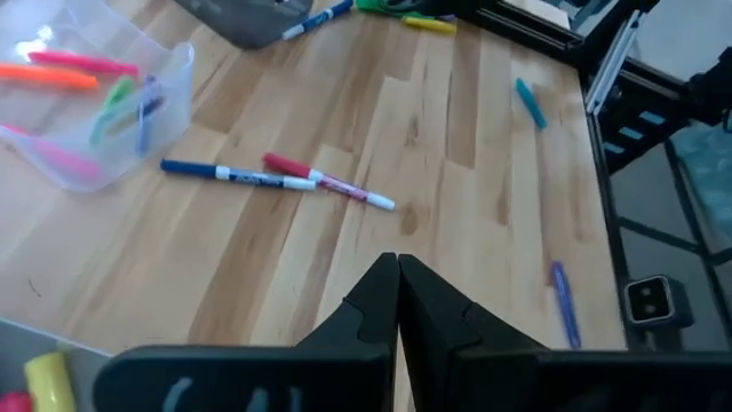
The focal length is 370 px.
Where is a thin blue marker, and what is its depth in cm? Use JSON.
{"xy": [187, 167], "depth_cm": 32.5}
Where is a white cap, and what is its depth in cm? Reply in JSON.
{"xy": [378, 199], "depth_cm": 36.8}
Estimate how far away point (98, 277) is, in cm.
27.0
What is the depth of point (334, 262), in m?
0.330
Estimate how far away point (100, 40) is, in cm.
37.3
